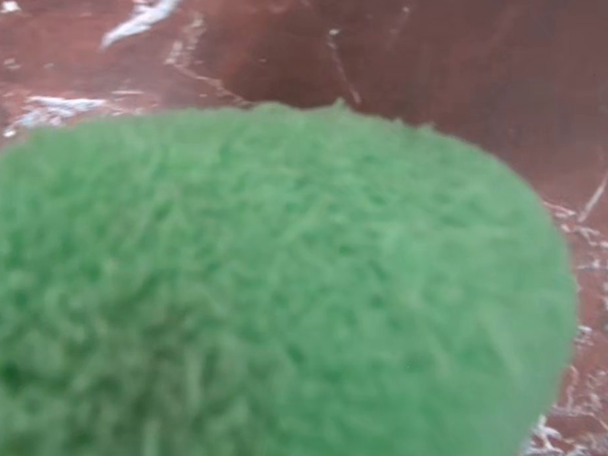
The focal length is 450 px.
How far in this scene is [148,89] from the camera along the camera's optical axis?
133mm

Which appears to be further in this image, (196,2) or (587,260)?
(587,260)

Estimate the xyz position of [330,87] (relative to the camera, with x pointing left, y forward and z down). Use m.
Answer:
(-0.007, 0.134, -0.039)

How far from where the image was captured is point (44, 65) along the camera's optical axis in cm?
13.0

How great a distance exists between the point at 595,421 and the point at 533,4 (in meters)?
0.123

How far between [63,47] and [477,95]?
125mm

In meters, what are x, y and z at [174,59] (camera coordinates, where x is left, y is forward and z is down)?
(0.040, 0.130, -0.049)

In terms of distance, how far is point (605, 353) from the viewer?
0.168m

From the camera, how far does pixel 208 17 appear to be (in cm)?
12.4

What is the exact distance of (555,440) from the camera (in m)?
0.184

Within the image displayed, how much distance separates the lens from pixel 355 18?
0.126m

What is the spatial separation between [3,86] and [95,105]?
36 mm

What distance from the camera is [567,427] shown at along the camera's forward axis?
181mm

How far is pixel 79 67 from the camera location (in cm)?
13.0

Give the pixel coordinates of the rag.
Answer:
(205, 335)

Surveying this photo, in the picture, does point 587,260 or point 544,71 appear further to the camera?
point 587,260

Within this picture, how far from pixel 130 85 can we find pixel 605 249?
5.69 inches
